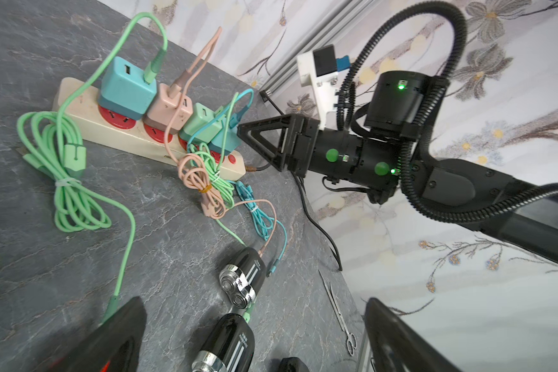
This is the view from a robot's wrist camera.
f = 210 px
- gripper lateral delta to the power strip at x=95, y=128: Left: 162 mm.
